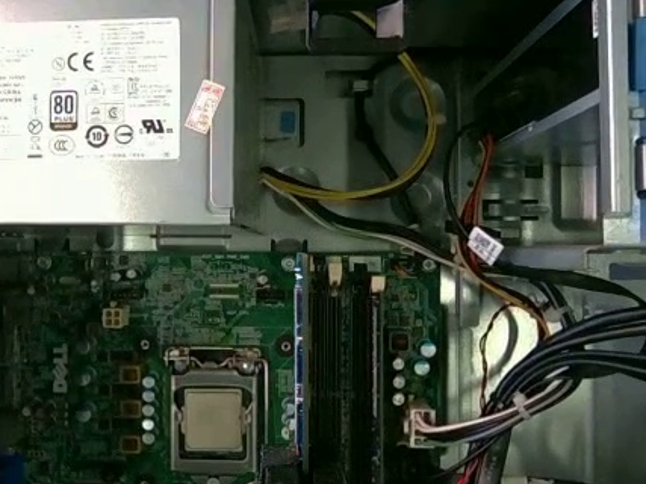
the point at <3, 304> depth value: 285 mm
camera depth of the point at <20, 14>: 172 mm
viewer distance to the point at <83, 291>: 311 mm
